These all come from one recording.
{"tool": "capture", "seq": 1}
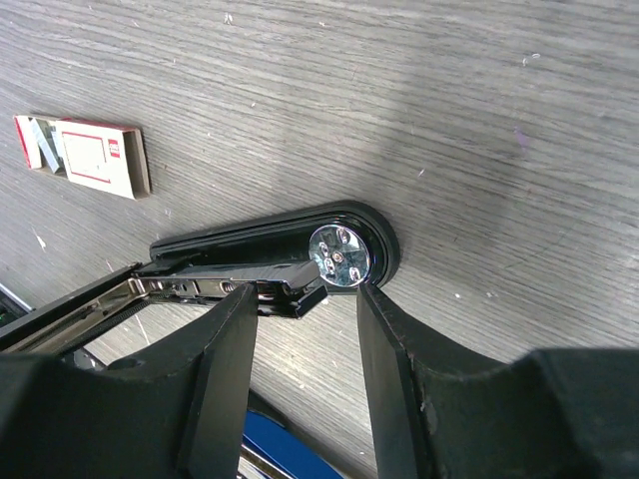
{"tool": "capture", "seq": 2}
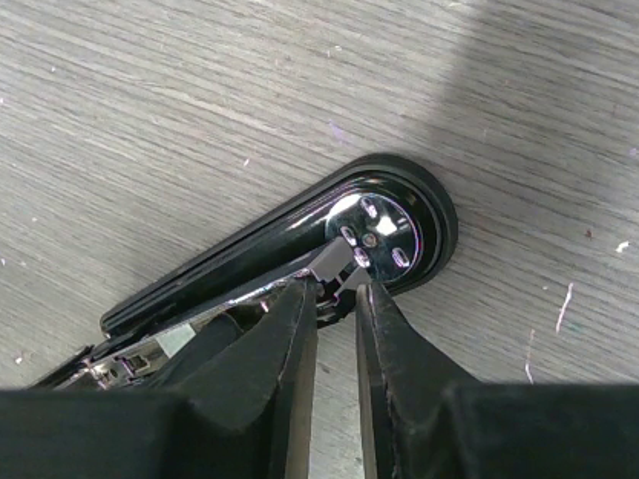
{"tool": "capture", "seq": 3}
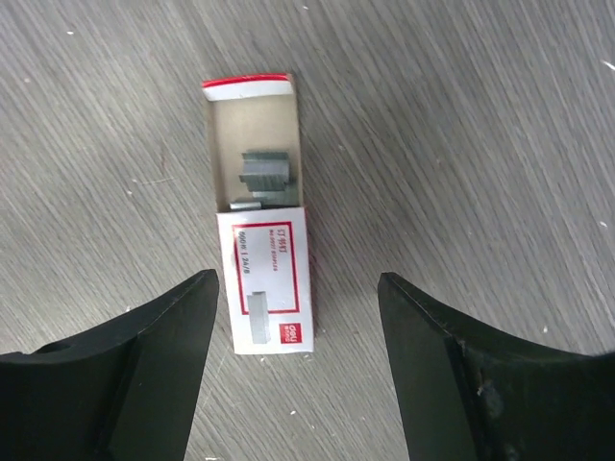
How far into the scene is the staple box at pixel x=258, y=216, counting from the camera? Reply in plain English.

I'd estimate 16.3 cm.

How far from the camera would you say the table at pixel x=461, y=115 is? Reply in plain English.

Approximately 15.8 cm.

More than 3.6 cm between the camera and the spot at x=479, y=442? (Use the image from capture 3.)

yes

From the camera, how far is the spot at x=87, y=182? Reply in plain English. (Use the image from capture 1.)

24.3 cm from the camera.

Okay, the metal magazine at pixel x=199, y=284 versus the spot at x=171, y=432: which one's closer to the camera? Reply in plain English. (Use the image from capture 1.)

That would be the spot at x=171, y=432.

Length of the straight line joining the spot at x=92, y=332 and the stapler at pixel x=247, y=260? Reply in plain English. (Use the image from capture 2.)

10.8 cm

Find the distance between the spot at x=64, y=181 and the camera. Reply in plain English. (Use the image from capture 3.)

It's 17.9 cm away.

